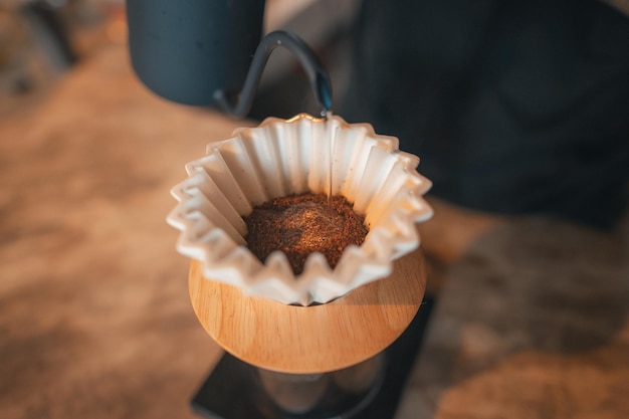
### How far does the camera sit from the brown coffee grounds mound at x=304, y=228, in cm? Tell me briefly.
Approximately 33.0 cm.

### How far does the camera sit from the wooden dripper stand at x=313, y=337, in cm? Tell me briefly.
Approximately 31.1 cm.

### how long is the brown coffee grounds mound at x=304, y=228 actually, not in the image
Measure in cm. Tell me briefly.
It measures roughly 6.0 cm.

